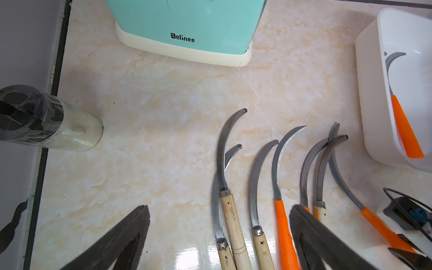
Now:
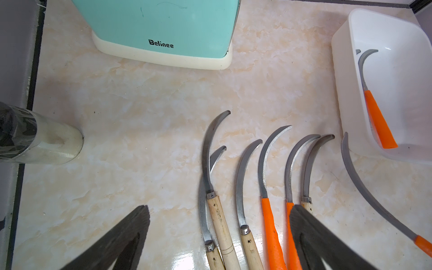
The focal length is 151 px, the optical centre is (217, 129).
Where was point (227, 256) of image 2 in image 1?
[239, 256]
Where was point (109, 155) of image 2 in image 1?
[127, 146]
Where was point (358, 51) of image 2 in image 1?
[385, 53]
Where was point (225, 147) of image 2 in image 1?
[240, 145]
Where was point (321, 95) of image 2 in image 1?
[342, 98]
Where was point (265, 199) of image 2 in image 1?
[279, 201]
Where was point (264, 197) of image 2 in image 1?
[278, 199]
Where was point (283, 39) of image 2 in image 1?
[304, 38]
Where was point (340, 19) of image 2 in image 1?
[366, 19]
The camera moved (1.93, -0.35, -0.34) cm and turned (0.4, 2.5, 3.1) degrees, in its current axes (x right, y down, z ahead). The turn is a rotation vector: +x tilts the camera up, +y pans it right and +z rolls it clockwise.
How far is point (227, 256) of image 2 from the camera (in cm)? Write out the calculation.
Same point in image 1: (239, 256)
Lens distortion: small, but non-square pixels can throw off triangulation
Estimated depth ≈ 24.6 cm
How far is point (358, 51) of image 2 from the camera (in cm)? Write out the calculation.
Same point in image 1: (385, 53)
Lens distortion: small, but non-square pixels can throw off triangulation
Estimated depth ≈ 43.8 cm
